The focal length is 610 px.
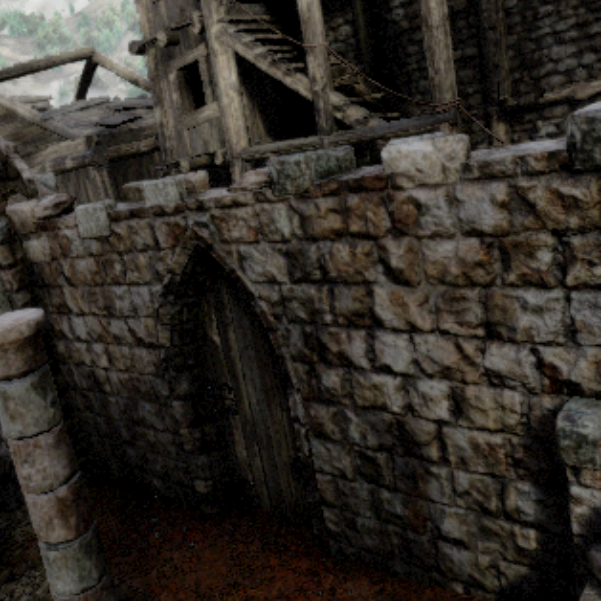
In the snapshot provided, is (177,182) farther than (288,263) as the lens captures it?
Yes

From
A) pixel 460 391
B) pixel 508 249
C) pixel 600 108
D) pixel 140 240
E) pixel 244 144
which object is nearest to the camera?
pixel 600 108

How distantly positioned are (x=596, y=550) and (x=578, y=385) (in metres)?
1.17

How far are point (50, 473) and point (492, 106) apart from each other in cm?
1092

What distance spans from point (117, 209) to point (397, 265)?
12.4ft

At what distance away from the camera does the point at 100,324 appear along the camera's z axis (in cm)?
819

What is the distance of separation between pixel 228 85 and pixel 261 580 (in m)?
10.2

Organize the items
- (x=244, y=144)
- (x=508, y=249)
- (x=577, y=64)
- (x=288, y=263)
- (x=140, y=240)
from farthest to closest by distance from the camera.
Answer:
(x=244, y=144) → (x=577, y=64) → (x=140, y=240) → (x=288, y=263) → (x=508, y=249)

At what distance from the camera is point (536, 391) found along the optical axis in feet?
16.4

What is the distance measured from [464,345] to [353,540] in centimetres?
268

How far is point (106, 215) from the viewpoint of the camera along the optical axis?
740 centimetres

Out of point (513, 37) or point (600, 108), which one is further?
point (513, 37)

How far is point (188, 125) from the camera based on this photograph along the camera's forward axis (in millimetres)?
14276

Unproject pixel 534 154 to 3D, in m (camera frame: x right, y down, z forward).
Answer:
(1.58, -0.99, 4.53)

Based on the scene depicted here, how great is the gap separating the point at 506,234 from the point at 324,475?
317 centimetres

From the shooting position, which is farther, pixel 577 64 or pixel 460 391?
pixel 577 64

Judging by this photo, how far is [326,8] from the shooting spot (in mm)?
13983

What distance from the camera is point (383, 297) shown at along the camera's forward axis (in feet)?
18.1

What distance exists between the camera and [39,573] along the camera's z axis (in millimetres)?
7667

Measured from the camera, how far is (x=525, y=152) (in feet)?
15.3

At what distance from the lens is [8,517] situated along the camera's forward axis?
9.24 m

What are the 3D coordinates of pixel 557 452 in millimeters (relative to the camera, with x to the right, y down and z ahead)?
(1842, 1125, 4684)

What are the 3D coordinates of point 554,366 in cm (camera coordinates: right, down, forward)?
(187, 51, 486)
